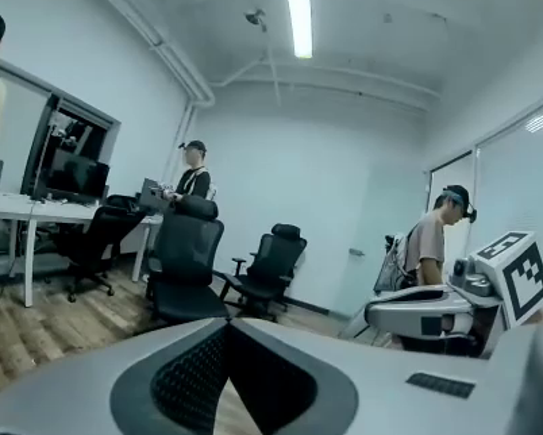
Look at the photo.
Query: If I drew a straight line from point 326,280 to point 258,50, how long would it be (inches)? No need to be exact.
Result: Around 141 in, point to point.
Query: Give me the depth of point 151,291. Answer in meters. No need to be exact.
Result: 1.18 m from the camera.
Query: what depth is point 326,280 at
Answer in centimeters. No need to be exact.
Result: The camera is 292 cm from point 326,280.
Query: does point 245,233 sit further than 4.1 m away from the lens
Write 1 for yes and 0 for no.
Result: 0
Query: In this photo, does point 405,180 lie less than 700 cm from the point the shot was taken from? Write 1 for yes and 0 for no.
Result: 1
